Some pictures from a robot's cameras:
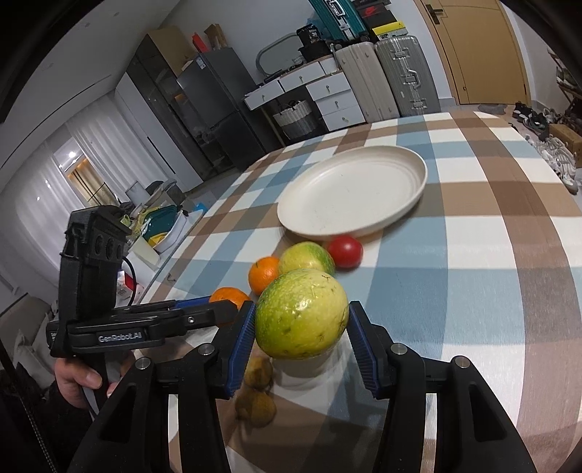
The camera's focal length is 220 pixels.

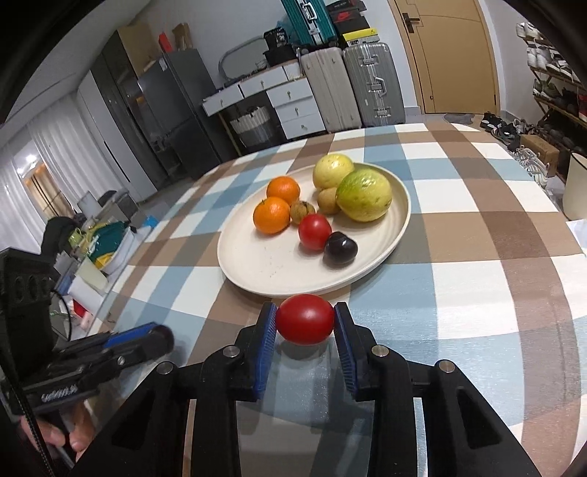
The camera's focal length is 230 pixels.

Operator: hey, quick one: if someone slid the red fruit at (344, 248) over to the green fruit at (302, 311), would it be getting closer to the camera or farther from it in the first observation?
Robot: closer
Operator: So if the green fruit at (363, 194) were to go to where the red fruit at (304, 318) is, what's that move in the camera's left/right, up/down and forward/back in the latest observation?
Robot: left 5.0 cm, down 8.4 cm, back 6.9 cm
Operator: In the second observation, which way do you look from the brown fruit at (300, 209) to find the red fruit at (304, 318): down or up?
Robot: down
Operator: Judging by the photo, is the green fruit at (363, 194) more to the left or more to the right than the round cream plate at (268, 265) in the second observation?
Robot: right
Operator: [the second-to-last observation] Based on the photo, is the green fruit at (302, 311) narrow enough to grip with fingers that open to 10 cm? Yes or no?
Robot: yes
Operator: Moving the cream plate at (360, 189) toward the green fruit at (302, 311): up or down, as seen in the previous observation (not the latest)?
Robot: down
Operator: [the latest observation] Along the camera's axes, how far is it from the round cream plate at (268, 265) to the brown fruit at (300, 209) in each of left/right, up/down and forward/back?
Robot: right 3.2 cm, up 5.6 cm, forward 0.8 cm
